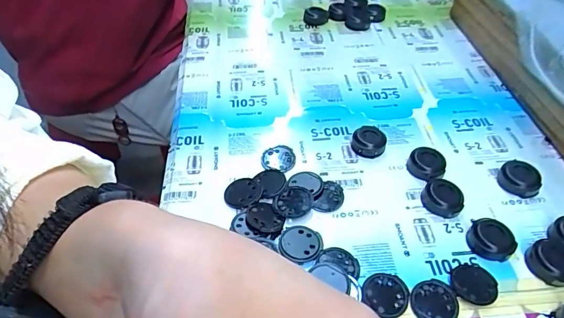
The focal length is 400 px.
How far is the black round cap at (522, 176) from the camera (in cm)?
32.8
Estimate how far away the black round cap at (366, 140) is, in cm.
35.7
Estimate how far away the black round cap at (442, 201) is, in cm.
31.5
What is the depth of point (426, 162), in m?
0.33
